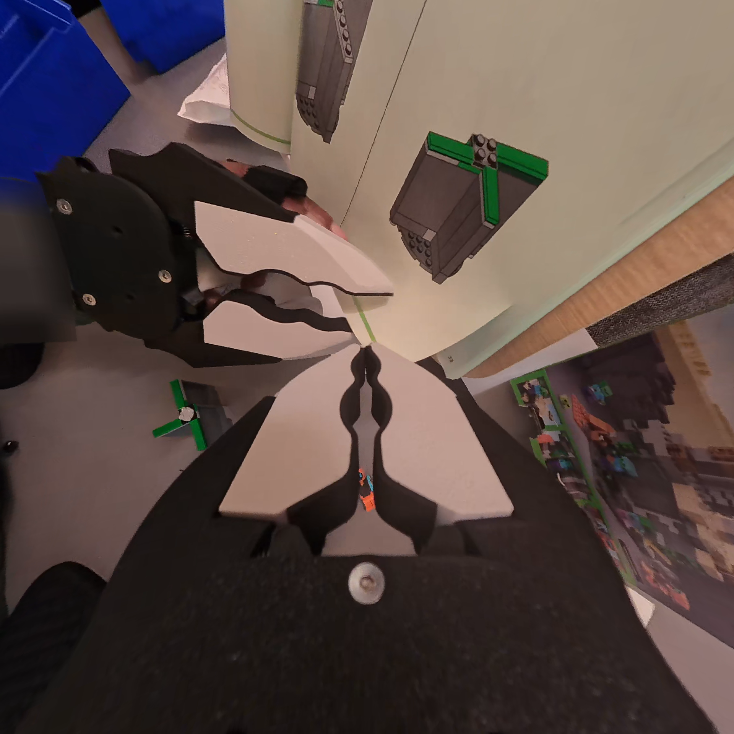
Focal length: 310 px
(1) Is the desk at (80, 496) further back in the scene than the surface at (481, 551)? Return a boolean.
Solution: True
(2) Is the surface at (233, 101) further back in the scene than the surface at (269, 473)? Return a boolean.
Solution: True
(3) Is the surface at (8, 97) further back in the scene than the surface at (150, 190)? Return a boolean.
Solution: True
(4) Is the surface at (272, 514) further back in the scene than the surface at (260, 98)? Return a boolean.
Solution: False
